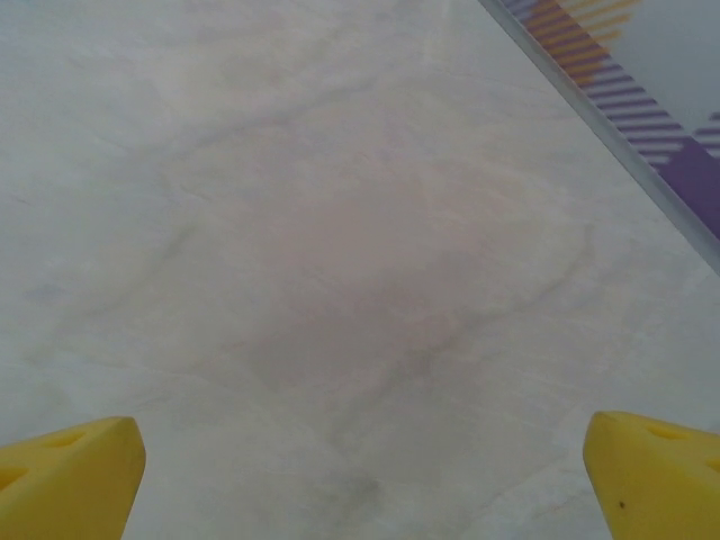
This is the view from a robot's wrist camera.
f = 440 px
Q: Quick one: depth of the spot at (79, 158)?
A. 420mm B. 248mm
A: B
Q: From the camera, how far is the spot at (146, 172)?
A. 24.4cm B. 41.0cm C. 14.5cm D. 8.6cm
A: A
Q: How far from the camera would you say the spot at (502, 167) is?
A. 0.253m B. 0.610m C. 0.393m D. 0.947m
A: A
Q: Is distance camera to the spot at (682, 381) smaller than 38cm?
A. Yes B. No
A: A
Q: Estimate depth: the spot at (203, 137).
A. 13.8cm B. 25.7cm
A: B
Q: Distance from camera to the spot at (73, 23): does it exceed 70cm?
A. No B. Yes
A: A
